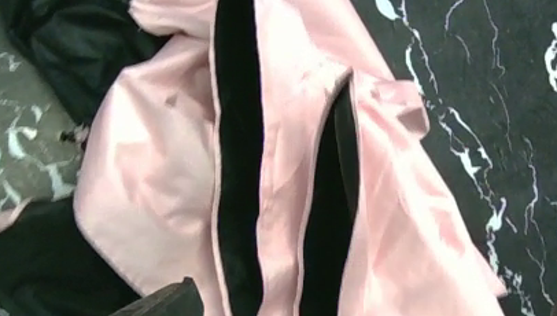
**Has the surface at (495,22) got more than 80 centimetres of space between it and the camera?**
No

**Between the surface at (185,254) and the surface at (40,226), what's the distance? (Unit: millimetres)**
69 millimetres

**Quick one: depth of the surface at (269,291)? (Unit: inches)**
7.7 inches

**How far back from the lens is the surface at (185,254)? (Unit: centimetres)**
21.9 centimetres

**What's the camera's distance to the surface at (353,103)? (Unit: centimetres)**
19.2 centimetres

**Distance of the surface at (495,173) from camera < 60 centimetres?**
Yes

